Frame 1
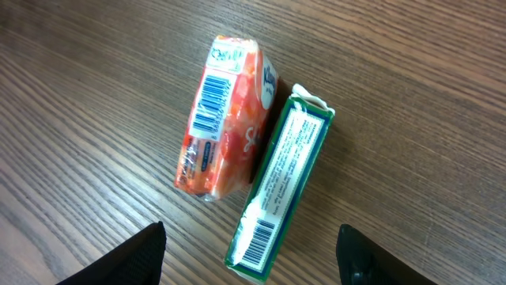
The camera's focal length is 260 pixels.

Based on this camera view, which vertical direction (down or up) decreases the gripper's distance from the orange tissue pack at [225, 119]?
Up
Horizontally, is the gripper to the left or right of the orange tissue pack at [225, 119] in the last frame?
Right
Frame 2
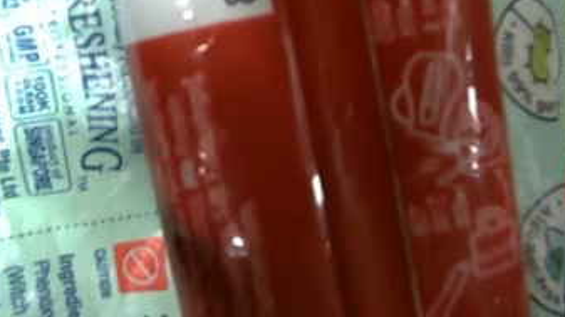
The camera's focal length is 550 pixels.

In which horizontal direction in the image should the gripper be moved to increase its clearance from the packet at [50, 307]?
Right
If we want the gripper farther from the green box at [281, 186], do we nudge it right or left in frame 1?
Left
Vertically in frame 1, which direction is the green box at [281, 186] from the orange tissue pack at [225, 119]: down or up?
Down
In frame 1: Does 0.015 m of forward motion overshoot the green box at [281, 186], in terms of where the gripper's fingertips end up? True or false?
False
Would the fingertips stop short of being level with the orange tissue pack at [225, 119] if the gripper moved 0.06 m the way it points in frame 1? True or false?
False
